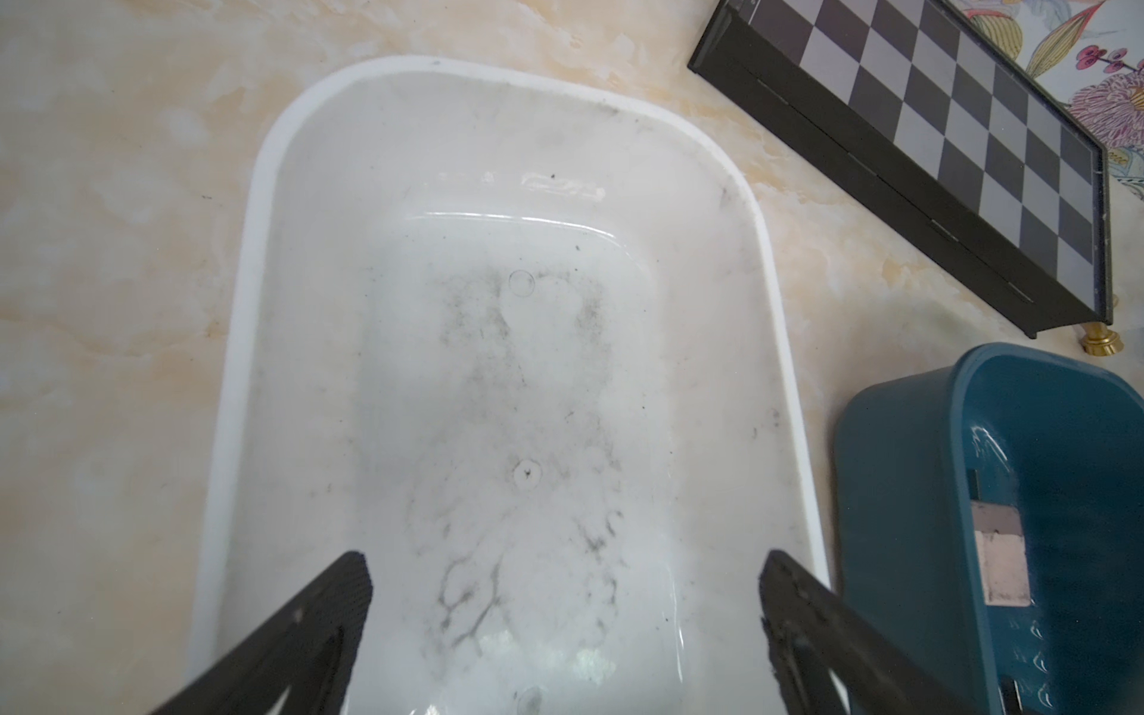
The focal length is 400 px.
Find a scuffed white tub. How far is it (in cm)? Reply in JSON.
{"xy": [510, 406], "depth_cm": 17.2}
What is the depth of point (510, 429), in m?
0.170
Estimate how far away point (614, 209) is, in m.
0.197
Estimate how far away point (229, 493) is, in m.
0.087
